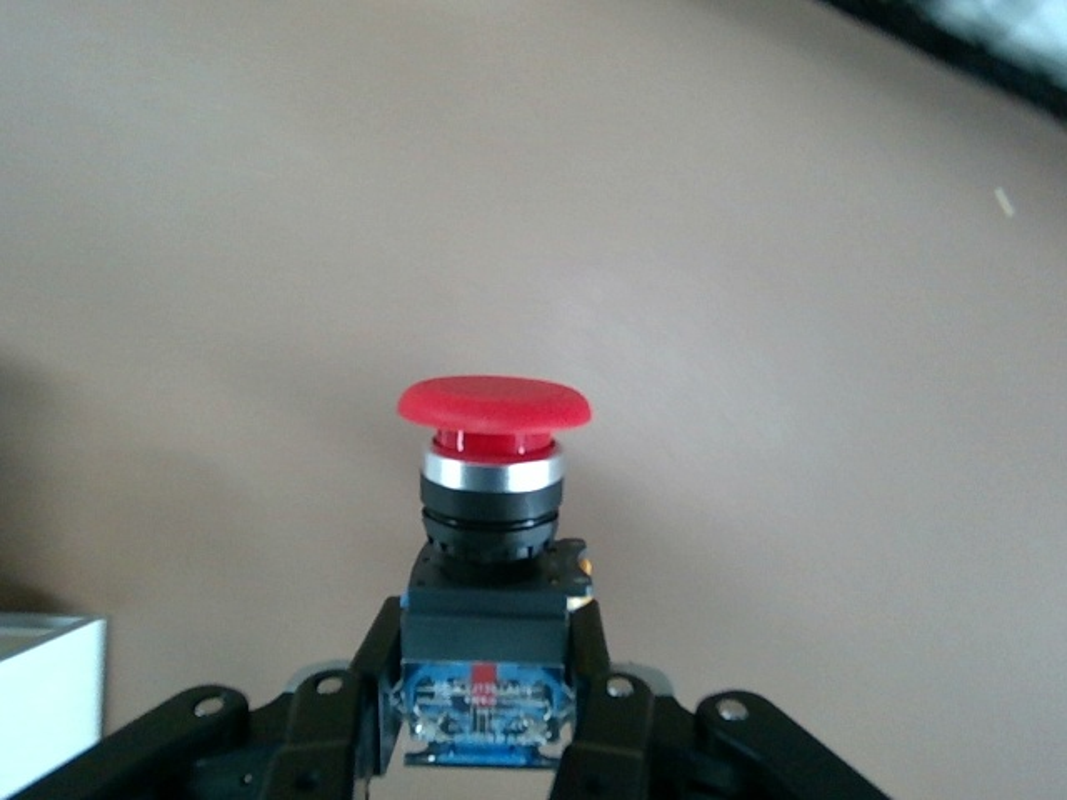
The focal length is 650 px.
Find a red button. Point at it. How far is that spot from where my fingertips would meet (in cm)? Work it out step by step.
Where the fingertips would meet: at (495, 637), depth ≈ 16.4 cm
Red button: at (494, 417), depth ≈ 12.2 cm
Ahead = object depth − fingertip depth = 12.2 − 16.4 = -4.2 cm
Right of the fingertips ≈ 0.3 cm
Down from the fingertips ≈ -5.7 cm
Distance = √(ahead² + right² + down²) = √((-4.2)² + 0.3² + (-5.7)²) = 7.1 cm
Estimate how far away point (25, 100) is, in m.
0.454
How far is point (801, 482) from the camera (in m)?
0.412
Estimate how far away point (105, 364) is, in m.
0.452
